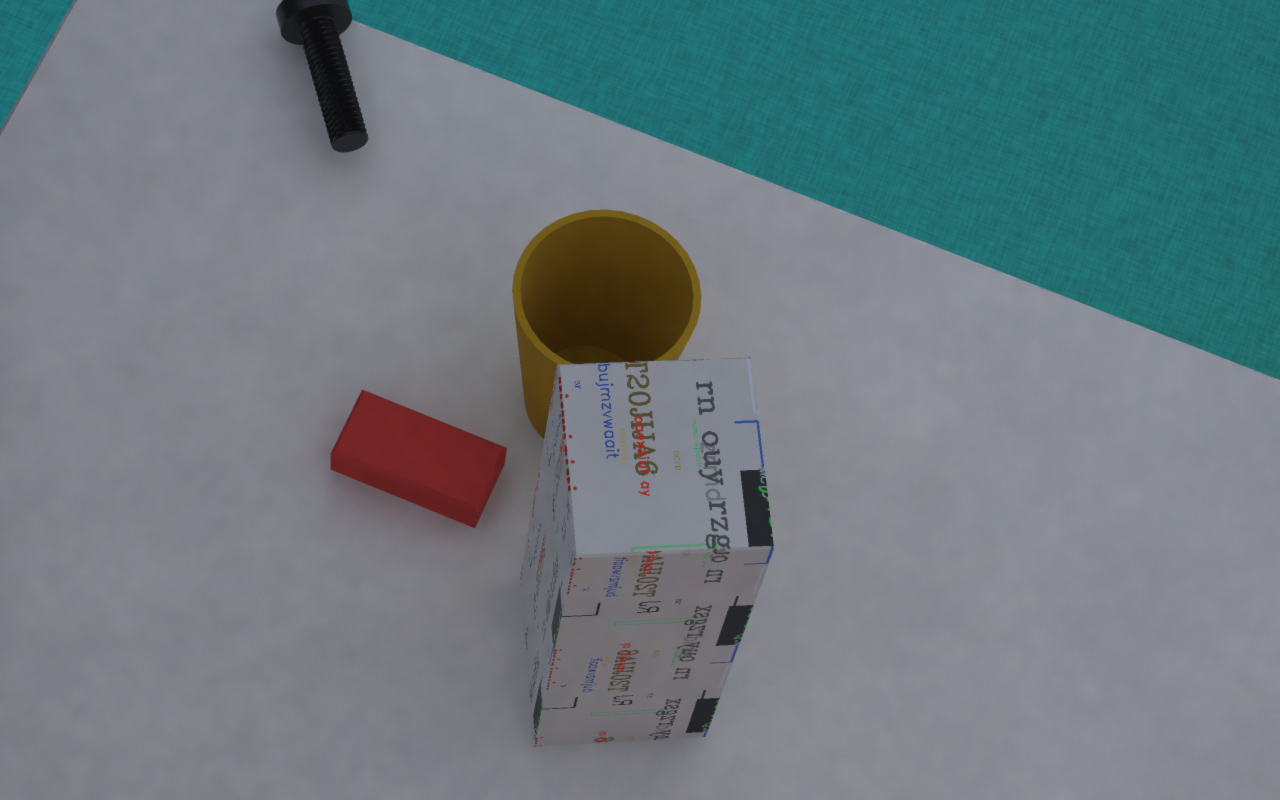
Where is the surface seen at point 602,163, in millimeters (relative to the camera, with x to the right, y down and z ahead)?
(-16, -98, 1285)

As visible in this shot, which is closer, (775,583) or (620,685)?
(620,685)

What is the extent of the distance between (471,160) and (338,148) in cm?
5.6

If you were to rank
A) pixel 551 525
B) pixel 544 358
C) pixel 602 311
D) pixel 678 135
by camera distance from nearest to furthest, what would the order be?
1. pixel 551 525
2. pixel 544 358
3. pixel 602 311
4. pixel 678 135

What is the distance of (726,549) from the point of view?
101.0 centimetres

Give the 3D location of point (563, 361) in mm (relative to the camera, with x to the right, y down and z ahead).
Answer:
(-28, -14, 1140)

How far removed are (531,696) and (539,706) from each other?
3.1 centimetres

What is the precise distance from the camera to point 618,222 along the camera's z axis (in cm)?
117.1

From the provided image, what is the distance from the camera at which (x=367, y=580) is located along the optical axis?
1.196 metres

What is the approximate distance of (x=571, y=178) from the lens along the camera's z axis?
128.0 centimetres

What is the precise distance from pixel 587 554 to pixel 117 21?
1.336 ft

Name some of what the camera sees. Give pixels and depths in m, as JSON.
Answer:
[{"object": "box", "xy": [643, 548], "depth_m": 1.006}, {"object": "bolt", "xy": [327, 64], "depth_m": 1.266}]

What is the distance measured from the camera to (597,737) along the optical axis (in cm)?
117.0

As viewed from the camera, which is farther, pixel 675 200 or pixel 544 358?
pixel 675 200

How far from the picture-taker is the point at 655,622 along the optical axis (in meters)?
1.064

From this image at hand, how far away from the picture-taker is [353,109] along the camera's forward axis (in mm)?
1260

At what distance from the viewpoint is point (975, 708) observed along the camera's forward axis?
3.932 ft

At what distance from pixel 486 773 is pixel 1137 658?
260 mm
